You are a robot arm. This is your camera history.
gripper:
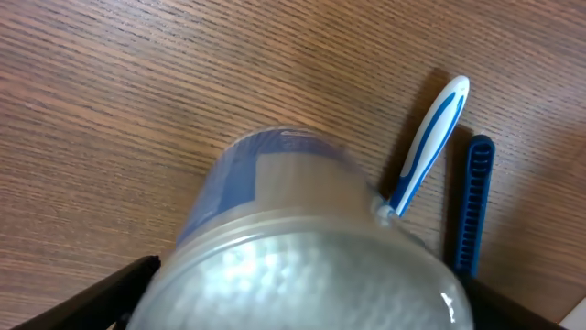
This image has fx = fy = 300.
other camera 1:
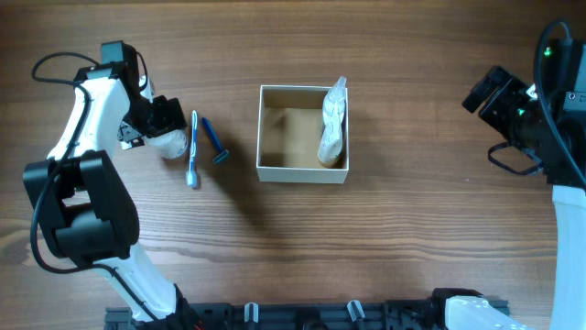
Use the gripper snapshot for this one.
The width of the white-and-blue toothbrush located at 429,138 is 1.3cm.
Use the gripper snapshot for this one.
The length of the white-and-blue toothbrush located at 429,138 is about 6.6cm.
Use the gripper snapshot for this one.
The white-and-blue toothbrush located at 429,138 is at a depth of 13.1cm.
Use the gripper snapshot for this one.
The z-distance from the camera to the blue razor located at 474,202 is 14.6cm.
